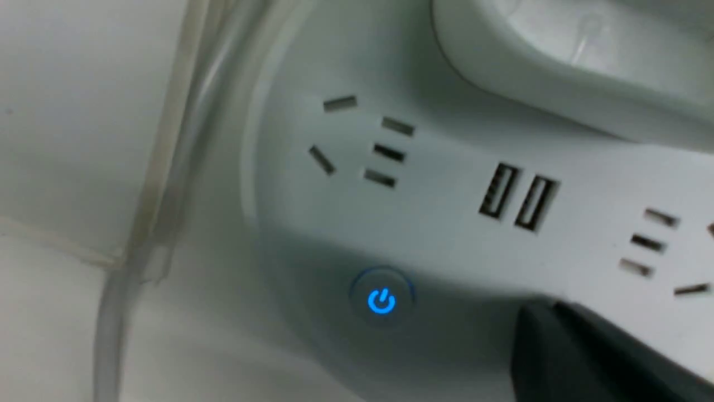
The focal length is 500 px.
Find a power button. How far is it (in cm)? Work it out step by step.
Pixel: (382, 289)
Endpoints: (350, 296), (414, 296)
Apparent size = 414 - 350 = 64 px
True size ~ 1.6 cm
Distance = focal length * true size / apparent size = 500 * 1.6 / 64 = 12.5 cm
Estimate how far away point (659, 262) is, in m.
0.12
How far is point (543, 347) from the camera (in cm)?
10.1
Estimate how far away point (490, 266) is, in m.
0.12
